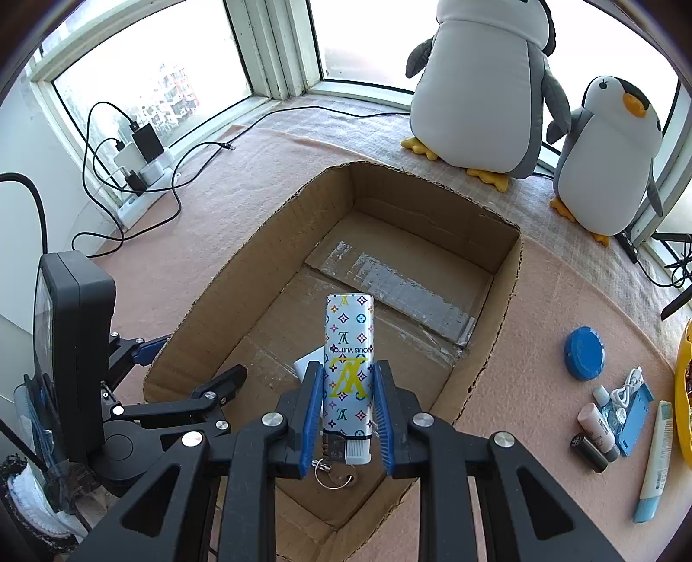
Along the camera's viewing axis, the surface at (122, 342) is 16 cm out.
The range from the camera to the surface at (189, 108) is 36 cm.
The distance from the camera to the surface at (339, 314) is 12 cm.
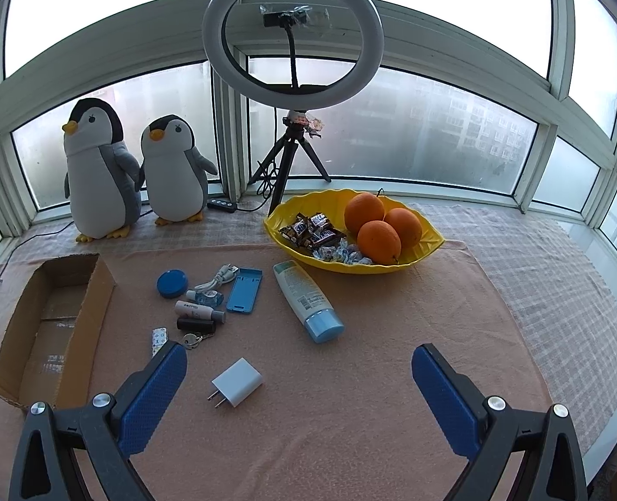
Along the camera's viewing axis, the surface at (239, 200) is 57 cm out.
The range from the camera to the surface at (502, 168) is 65 cm.
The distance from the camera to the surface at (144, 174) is 44 cm.
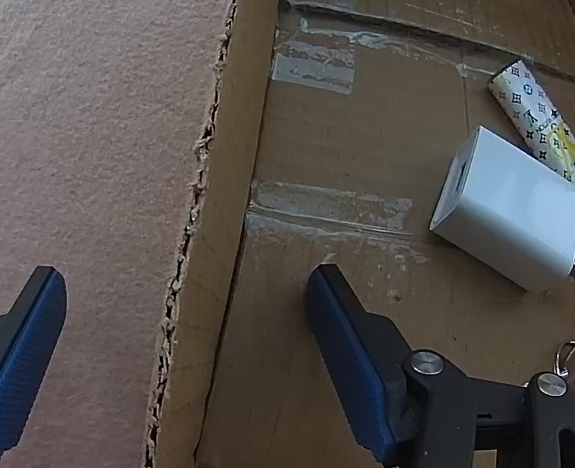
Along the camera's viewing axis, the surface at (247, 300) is 13 cm out.
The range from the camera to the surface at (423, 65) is 16 cm.
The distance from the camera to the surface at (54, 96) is 14 cm.
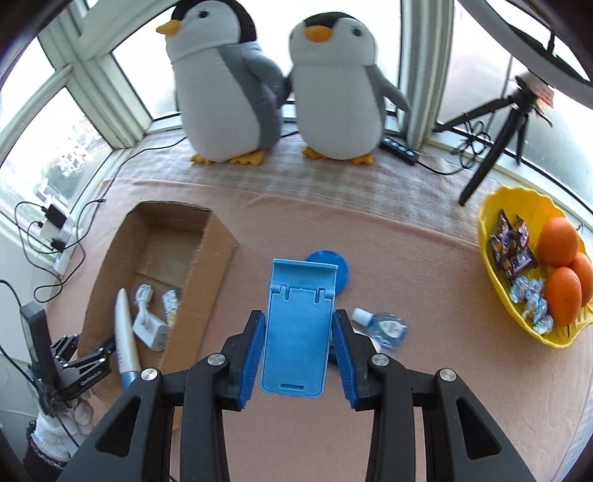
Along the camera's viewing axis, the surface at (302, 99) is 24 cm out.
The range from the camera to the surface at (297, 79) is 22 cm.
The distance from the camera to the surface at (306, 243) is 26 cm.
